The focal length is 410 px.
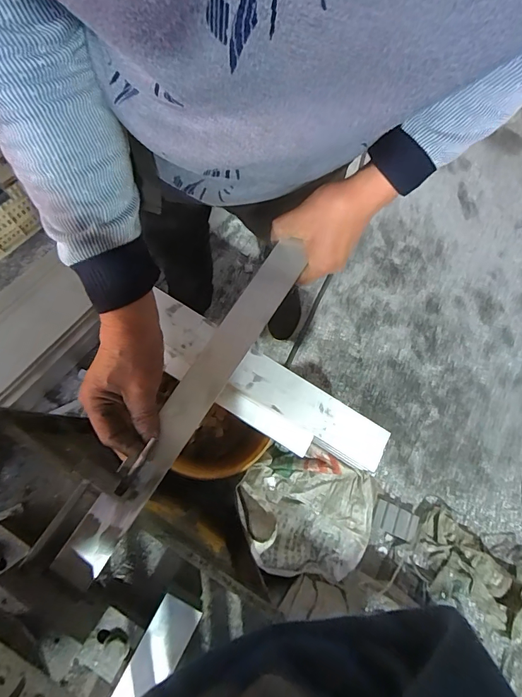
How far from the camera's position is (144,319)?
38.1 centimetres

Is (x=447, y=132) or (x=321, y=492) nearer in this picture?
(x=447, y=132)

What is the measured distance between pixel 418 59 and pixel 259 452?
76.0 cm

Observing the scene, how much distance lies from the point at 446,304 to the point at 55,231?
4.158 feet

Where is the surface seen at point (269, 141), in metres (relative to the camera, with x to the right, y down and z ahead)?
(0.006, -0.152, 0.285)

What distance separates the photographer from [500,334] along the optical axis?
52.82 inches

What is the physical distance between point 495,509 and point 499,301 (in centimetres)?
65.3

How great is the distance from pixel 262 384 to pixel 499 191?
127.2cm

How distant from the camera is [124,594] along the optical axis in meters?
0.433

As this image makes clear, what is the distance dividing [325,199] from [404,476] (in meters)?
1.025

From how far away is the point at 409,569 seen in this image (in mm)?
1132

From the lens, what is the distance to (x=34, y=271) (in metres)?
1.002

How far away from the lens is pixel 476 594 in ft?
3.713

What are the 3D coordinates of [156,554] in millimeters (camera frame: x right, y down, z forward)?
(-110, 215, 447)

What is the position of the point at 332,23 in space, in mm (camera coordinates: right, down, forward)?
(35, -158, 185)

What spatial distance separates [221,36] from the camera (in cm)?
19.9

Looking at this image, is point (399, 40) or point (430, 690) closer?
point (430, 690)

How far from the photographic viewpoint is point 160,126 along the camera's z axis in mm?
316

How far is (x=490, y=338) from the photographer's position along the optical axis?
4.390 feet

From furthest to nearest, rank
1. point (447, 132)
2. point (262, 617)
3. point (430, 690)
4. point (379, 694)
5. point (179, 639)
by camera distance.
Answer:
point (262, 617) > point (179, 639) > point (447, 132) > point (379, 694) > point (430, 690)

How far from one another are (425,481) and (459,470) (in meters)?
0.116

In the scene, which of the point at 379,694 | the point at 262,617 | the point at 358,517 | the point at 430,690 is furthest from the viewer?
the point at 358,517

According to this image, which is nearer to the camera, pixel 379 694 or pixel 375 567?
pixel 379 694
